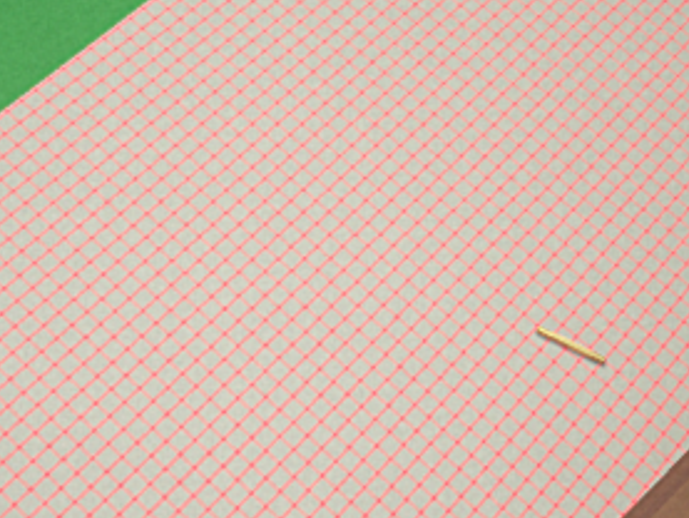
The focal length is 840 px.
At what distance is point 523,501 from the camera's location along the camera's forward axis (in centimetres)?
33.9

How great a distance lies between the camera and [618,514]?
1.103ft

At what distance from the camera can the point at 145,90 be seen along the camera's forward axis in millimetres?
420

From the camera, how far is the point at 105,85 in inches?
16.55

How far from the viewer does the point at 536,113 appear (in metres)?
0.415

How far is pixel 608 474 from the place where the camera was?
0.343m

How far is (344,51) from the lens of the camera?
1.408 feet

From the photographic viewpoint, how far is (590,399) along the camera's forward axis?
1.170 ft

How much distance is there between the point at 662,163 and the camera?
1.327 ft
